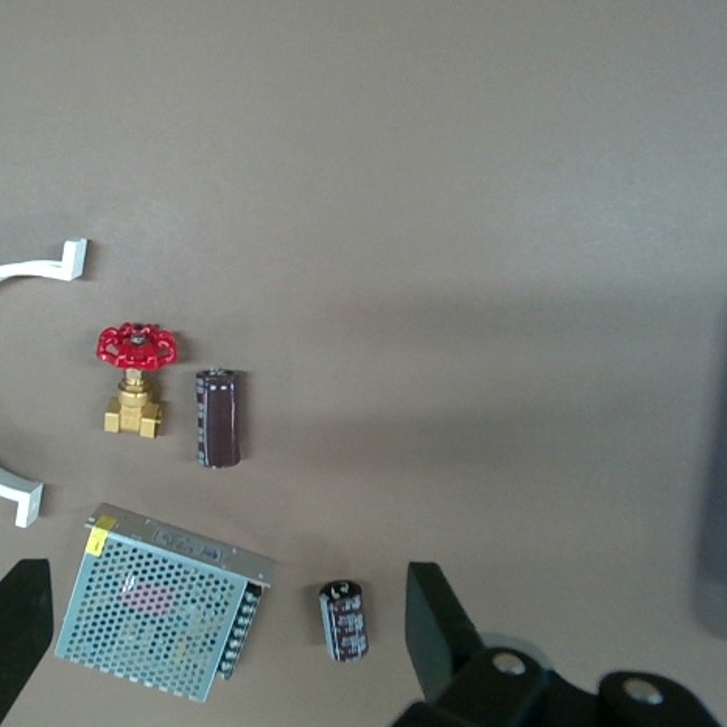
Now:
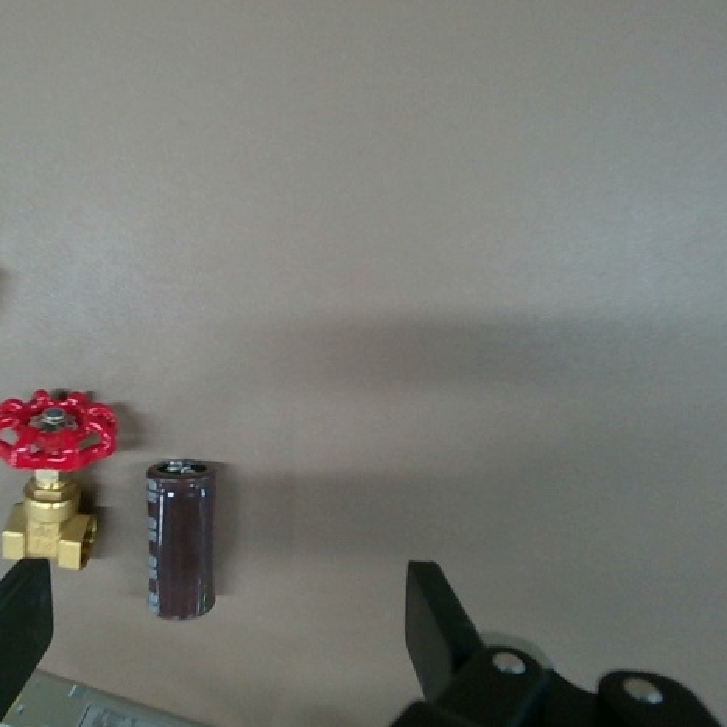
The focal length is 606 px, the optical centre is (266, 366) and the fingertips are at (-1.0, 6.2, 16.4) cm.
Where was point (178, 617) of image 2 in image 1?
[216, 467]
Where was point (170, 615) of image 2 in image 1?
[211, 466]
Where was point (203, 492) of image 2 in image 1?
[232, 387]
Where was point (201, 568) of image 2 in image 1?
[232, 436]
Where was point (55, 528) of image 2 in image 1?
[138, 410]
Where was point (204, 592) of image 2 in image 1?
[234, 451]
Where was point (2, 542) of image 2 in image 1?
[104, 420]
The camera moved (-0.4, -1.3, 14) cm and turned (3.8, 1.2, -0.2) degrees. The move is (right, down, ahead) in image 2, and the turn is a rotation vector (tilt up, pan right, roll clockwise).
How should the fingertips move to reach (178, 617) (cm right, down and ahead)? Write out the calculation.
In image 1: (216, 467)
Lens distortion: small
Without the rotation = (216, 467) rotated by (-3.8, -1.2, 0.2) degrees = (202, 509)
Disparity in y = 509 - 617 = -108 px
Pixels from centre = 509 - 366 = 143 px
Depth = (focal length * move down - pixels from centre * move ahead) / disparity = (606 * (-1.3) - 143 * 14) / (-108) = (-787.8 - 2002) / (-108) = -2789.8 / (-108) = 25.8 cm
Right of the camera = (x - centre x) * depth / focal length = (178 - 266) * 25.8 / 606 = -3.7 cm
Down from the camera = (y - centre y) * depth / focal length = (617 - 366) * 25.8 / 606 = 10.7 cm
From the fingertips = (right, down, depth) - fingertips = (-3.7, 10.7, 25.8) - (-1.0, 6.2, 16.4) = (-2.7, 4.5, 9.4) cm
Between the fingers? no
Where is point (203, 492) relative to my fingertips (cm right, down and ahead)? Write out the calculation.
In image 1: (232, 387)
Lens distortion: small
Without the rotation = (232, 387) rotated by (-3.8, -1.2, 0.2) degrees = (219, 427)
Disparity in y = 427 - 492 = -65 px
Pixels from centre = 427 - 366 = 61 px
Depth = (focal length * move down - pixels from centre * move ahead) / disparity = (606 * (-1.3) - 61 * 14) / (-65) = (-787.8 - 854) / (-65) = -1641.8 / (-65) = 25.3 cm
Right of the camera = (x - centre x) * depth / focal length = (203 - 266) * 25.3 / 606 = -2.6 cm
Down from the camera = (y - centre y) * depth / focal length = (492 - 366) * 25.3 / 606 = 5.3 cm
From the fingertips = (right, down, depth) - fingertips = (-2.6, 5.3, 25.3) - (-1.0, 6.2, 16.4) = (-1.6, -0.9, 8.9) cm
Between the fingers? no
